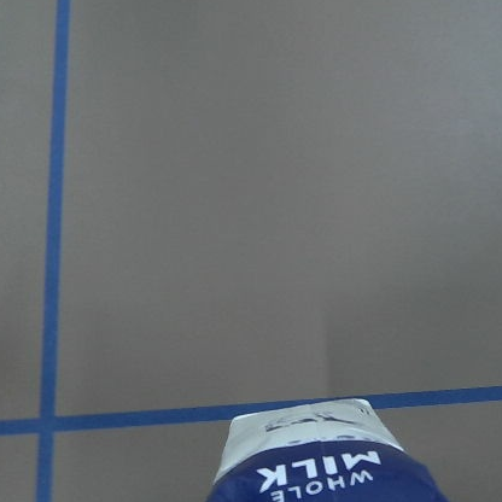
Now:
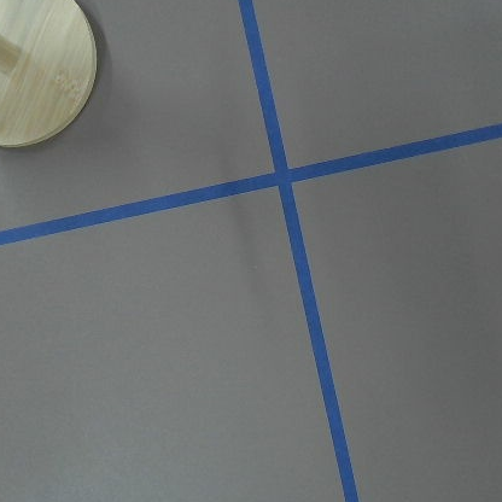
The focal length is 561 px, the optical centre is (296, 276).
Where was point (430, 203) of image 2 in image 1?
[203, 477]
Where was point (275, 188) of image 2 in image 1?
[34, 435]
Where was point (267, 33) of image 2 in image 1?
[65, 271]
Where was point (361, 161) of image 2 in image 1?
[136, 418]
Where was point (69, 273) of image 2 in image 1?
out of view
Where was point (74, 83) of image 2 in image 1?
out of view
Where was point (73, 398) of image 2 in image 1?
out of view
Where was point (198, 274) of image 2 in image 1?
out of view
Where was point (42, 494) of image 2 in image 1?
out of view
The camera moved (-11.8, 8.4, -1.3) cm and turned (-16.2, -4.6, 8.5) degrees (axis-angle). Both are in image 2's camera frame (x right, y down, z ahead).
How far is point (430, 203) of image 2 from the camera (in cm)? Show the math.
Same point in image 1: (203, 477)
Lens distortion: small
Without the rotation = (203, 477) rotated by (16.2, 4.6, -8.5) degrees = (270, 317)
Shift in x = 270 - 430 = -160 px
Pixels from centre = 270 - 296 = -26 px
Depth = (focal length · move right - pixels from centre · move ahead) / shift = (561 · (-11.8) - (-26) · (-1.3)) / (-160) = (-6619.8 - 33.8) / (-160) = -6653.6 / (-160) = 41.6 cm
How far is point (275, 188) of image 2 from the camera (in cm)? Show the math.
Same point in image 1: (34, 435)
Lens distortion: small
Without the rotation = (34, 435) rotated by (16.2, 4.6, -8.5) degrees = (110, 301)
Shift in x = 110 - 275 = -165 px
Pixels from centre = 110 - 296 = -186 px
Depth = (focal length · move right - pixels from centre · move ahead) / shift = (561 · (-11.8) - (-186) · (-1.3)) / (-165) = (-6619.8 - 241.8) / (-165) = -6861.6 / (-165) = 41.6 cm
